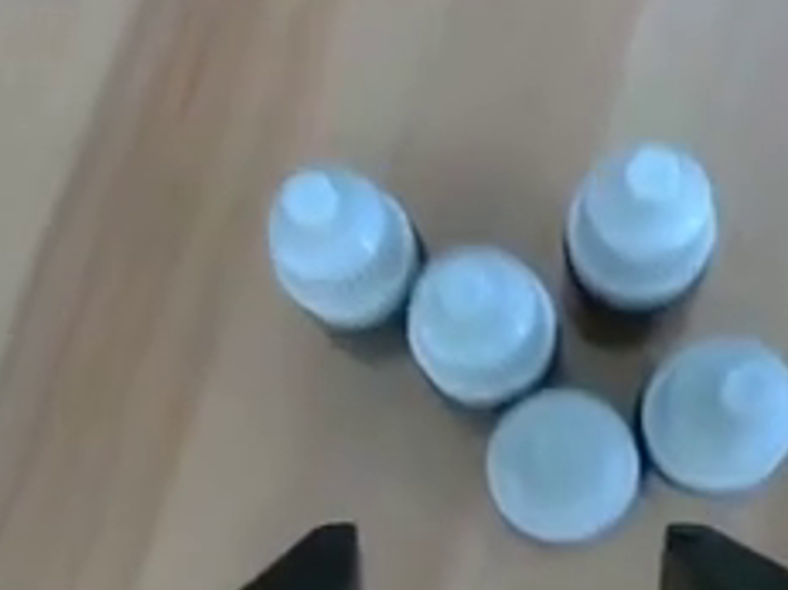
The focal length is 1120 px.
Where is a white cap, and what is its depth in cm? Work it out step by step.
Pixel: (564, 441)
Endpoints: (489, 467), (639, 467)
Size in pixels = 639 - 489 = 150 px
Actual size: about 1.7 cm
Distance = focal length * actual size / size in pixels = 1120 * 1.7 / 150 = 12.7 cm
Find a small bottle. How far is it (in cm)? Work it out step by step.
Pixel: (482, 305)
Endpoints: (418, 357), (547, 293)
Size in pixels = sqrt((547 - 418)^2 + (357 - 293)^2) = 144 px
Actual size: about 1.7 cm
Distance = focal length * actual size / size in pixels = 1120 * 1.7 / 144 = 13.2 cm
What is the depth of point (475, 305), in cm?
12.7
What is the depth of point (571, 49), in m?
0.171
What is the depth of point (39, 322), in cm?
17.4
